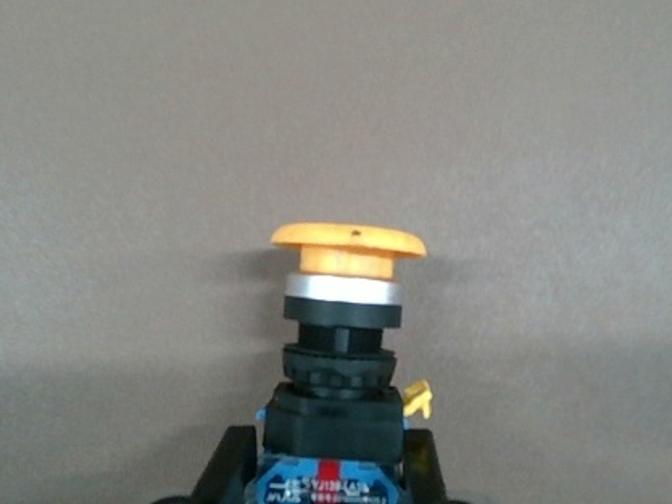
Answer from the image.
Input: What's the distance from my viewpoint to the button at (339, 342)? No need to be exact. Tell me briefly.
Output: Estimated at 141 mm.
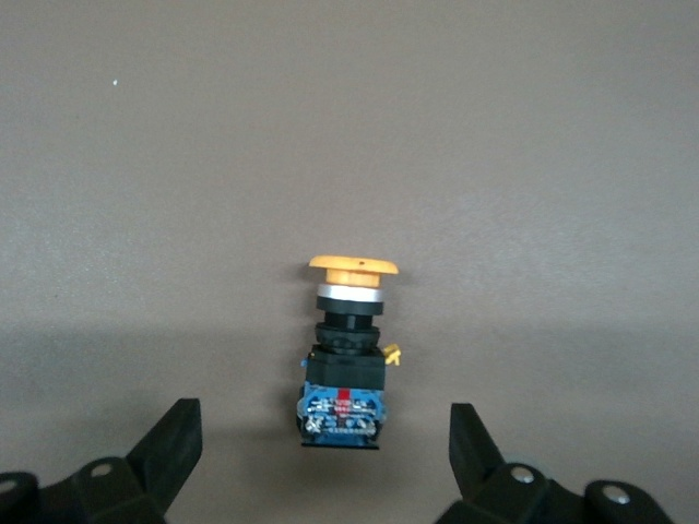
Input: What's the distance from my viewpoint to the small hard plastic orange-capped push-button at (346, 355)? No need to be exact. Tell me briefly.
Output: Estimated at 167 mm.
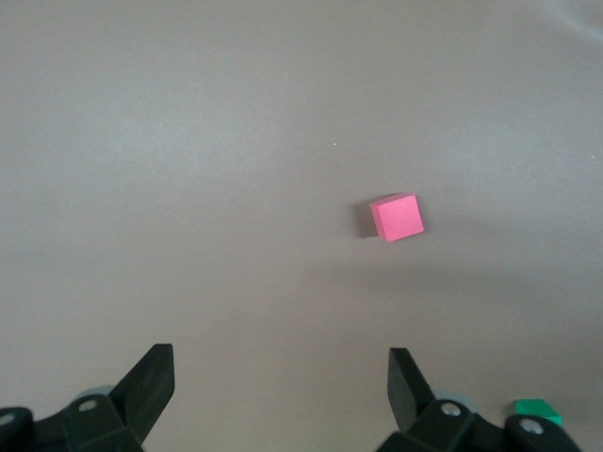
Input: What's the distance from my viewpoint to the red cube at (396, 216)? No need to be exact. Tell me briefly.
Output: Estimated at 559 mm.
